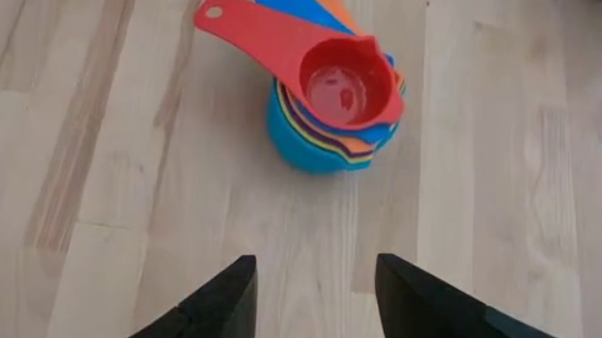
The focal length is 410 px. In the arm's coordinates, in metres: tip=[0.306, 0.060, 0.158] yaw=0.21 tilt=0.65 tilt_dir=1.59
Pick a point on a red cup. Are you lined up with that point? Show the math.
Red cup: at (346, 82)
Where the gripper would land if lowered straight down: (256, 296)
Gap right in the image ~ 0.050 m
Gap up in the image ~ 0.132 m
Image right, in the arm's axes = (cos(yaw), sin(yaw)) = (cos(0.21), sin(0.21)) = (0.978, 0.208)
Image up, in the arm's axes = (-sin(yaw), cos(yaw)) = (-0.208, 0.978)
Move = gap right * image right + gap up * image up = 0.050 * (0.978, 0.208) + 0.132 * (-0.208, 0.978) = (0.021, 0.139) m
Target = tip + move = (0.306, 0.060) + (0.021, 0.139) = (0.327, 0.199) m
Length of the move = sqrt(0.021**2 + 0.139**2) = 0.141 m
Lined up (within 0.02 m)? 0.141 >= 0.02, so no
